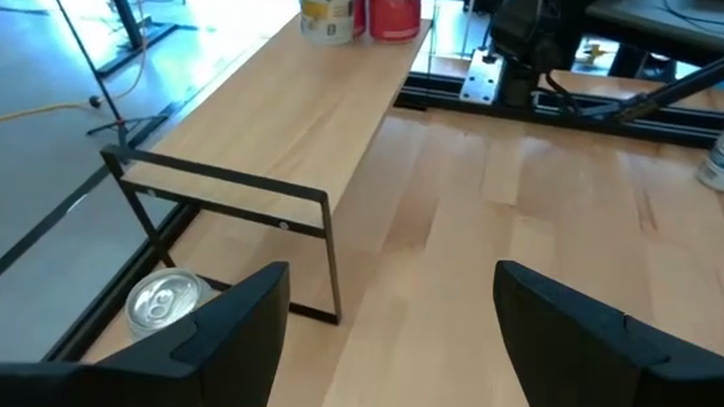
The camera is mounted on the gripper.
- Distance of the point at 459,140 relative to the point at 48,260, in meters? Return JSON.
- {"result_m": 1.64}
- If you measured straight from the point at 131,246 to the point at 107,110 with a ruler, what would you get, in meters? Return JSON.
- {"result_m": 1.12}
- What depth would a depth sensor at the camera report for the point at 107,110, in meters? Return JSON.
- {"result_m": 2.31}
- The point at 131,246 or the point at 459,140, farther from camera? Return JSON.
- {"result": "point at 131,246"}
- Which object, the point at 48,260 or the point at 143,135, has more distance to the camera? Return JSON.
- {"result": "point at 143,135"}
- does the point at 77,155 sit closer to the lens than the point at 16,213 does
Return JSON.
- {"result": false}
